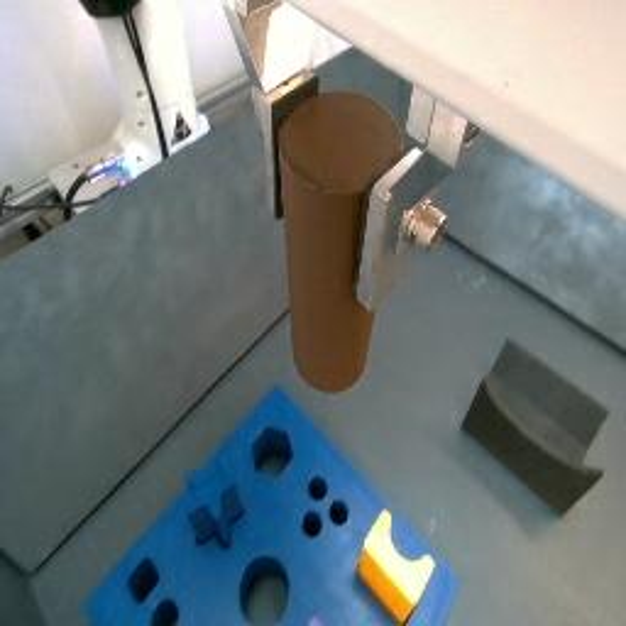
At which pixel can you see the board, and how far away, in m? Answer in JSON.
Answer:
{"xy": [257, 526], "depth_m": 0.352}

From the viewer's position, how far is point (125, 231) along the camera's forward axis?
0.432 m

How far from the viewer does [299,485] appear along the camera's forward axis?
372mm

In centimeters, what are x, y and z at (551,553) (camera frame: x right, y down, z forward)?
(25.0, 18.2, 38.6)

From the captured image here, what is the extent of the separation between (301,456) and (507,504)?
0.229 m

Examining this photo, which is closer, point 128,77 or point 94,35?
point 128,77

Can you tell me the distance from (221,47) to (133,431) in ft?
2.533

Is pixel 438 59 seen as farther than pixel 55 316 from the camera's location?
No

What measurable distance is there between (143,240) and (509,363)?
46.1 cm

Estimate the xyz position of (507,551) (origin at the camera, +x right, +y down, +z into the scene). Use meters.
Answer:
(0.206, 0.181, 0.387)

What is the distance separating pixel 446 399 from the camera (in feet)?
1.570

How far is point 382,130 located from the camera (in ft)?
0.433

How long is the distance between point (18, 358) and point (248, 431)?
0.231 meters

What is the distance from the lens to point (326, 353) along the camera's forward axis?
177 millimetres

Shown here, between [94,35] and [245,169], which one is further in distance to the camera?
[94,35]

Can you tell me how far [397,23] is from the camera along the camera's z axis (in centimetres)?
7.9

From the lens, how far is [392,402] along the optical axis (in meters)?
0.477

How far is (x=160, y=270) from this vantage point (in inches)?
17.74

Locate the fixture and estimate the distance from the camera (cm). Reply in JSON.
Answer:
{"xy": [539, 421], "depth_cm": 45.5}
